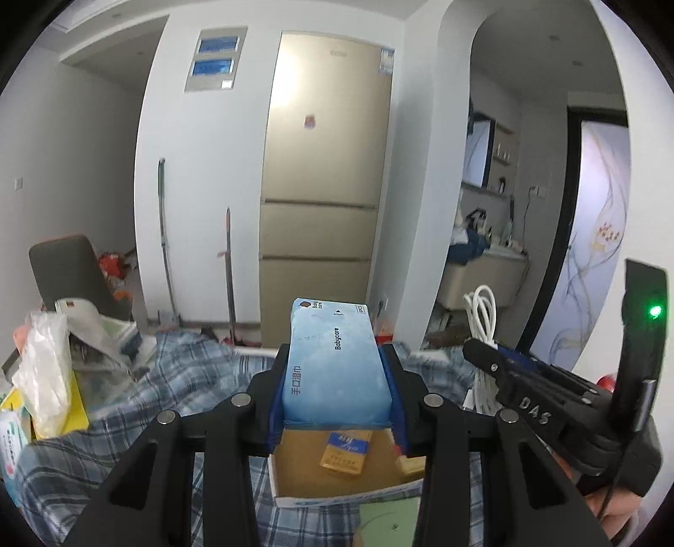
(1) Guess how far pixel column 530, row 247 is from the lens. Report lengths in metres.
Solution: Looks like 1.677 m.
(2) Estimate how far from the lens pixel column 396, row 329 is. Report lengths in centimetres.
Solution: The camera is 154.0 cm from pixel column 396, row 329.
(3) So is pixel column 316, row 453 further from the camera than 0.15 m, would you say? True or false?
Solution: true
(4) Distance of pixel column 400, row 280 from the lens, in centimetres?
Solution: About 148.3 cm.
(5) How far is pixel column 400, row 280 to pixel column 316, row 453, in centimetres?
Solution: About 127.4 cm.
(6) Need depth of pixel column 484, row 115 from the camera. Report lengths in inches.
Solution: The depth is 58.0 in.
